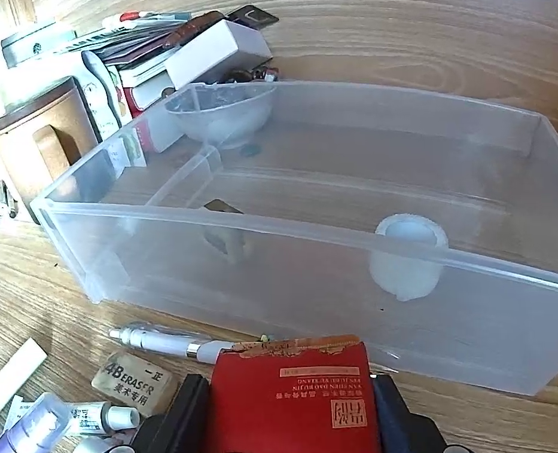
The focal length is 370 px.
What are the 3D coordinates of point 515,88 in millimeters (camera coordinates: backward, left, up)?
(-267, -207, 135)

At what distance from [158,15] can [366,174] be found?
0.246m

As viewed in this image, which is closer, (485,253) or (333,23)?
(485,253)

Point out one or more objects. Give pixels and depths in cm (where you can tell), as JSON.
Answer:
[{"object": "eraser", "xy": [134, 380], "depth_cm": 14.9}, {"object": "white cap", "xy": [406, 255], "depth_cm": 10.3}, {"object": "pen", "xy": [167, 341], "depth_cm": 16.7}, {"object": "clear plastic bin", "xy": [502, 267]}]

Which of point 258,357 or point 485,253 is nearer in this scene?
point 258,357

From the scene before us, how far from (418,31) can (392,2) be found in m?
0.034

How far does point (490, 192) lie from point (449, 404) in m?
0.163

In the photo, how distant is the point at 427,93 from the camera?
21.2 centimetres

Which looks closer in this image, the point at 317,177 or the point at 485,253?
the point at 485,253

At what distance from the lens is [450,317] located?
0.114 meters

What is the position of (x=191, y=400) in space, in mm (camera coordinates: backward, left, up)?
(-94, 25, -49)

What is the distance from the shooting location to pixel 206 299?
16.4 cm

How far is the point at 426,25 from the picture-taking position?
273mm

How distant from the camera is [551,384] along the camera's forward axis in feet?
0.414

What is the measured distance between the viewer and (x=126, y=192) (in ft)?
0.736

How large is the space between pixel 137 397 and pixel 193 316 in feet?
0.171

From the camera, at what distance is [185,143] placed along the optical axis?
0.278 m

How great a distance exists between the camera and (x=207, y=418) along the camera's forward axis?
9.9cm
